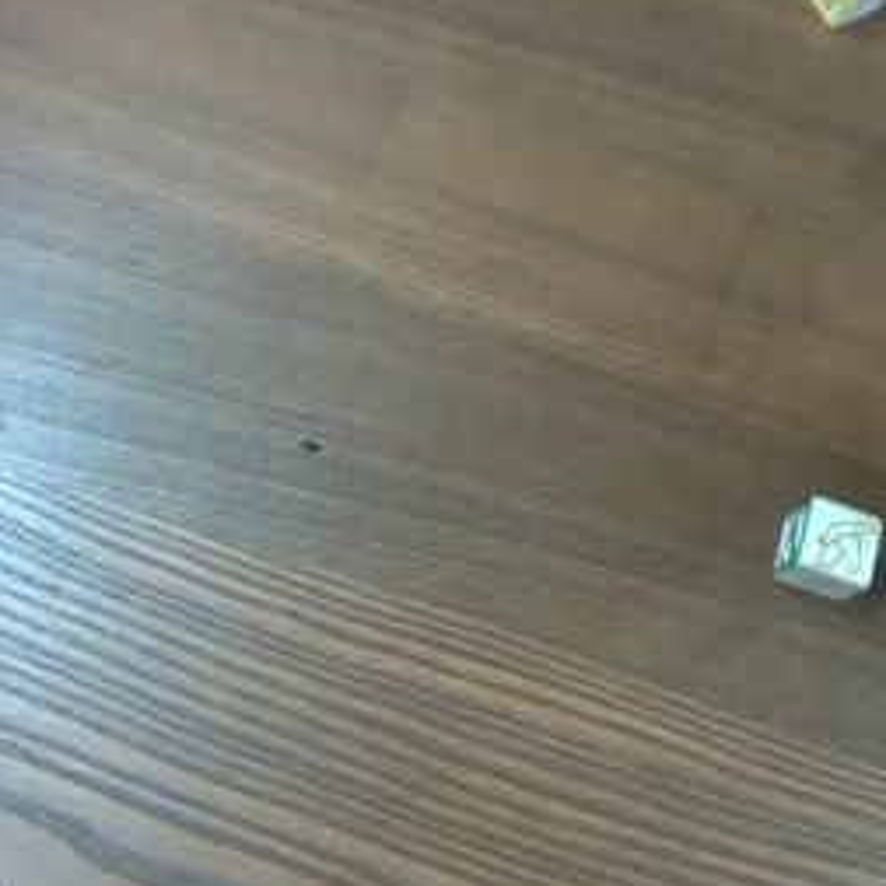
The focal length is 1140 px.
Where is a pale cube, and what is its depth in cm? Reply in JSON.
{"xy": [835, 537], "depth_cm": 44.1}
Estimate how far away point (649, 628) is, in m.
0.45
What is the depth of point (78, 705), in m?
0.40
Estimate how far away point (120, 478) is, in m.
0.43
